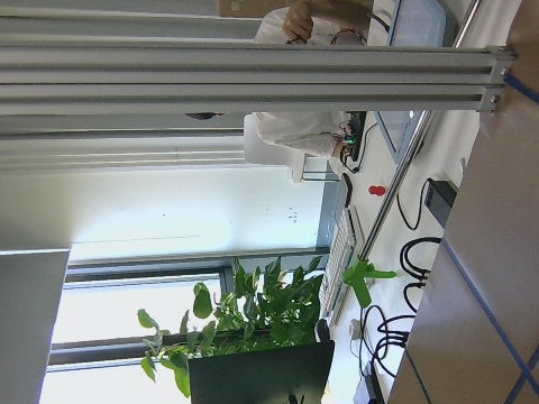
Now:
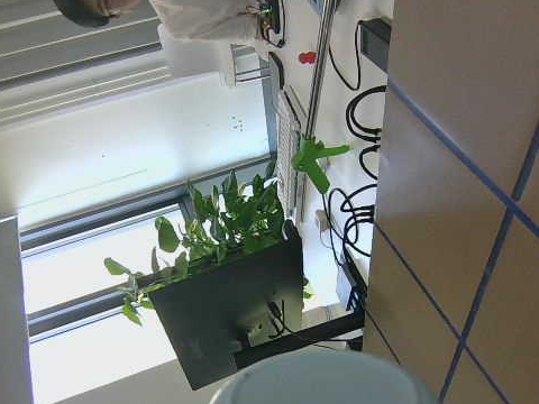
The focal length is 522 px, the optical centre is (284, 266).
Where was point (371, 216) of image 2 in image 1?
[402, 341]
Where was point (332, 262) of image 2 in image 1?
[356, 370]
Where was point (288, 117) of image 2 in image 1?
[346, 232]
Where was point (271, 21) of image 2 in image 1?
[351, 150]
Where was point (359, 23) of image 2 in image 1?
[428, 180]
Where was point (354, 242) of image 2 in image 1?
[381, 359]
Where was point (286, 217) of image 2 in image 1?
[322, 316]
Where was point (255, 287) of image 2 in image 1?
[282, 378]
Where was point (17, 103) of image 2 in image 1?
[102, 152]
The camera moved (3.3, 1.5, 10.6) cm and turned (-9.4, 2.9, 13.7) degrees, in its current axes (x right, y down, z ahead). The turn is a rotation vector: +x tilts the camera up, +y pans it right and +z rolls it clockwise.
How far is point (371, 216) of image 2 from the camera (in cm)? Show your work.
Match in image 1: (402, 341)
Lens distortion: small
With the camera's turn undone = (402, 341) rotated by (9.4, -2.9, -13.7) degrees = (378, 229)
Parallax in y = 229 - 216 = 13 px
Pixels from centre = 229 - 266 = -37 px
Depth = (focal length * move down - pixels from centre * move ahead) / parallax = (522 * 1.5 - (-37) * 10.6) / 13 = (783 - (-392.2)) / 13 = 1175.2 / 13 = 90.4 cm
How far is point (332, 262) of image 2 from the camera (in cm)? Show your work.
Match in image 1: (356, 370)
Lens distortion: small
With the camera's turn undone = (356, 370) rotated by (9.4, -2.9, -13.7) degrees = (340, 267)
Parallax in x = 340 - 332 = 8 px, too small to triangulate
Depth by eye ~ 134.3 cm
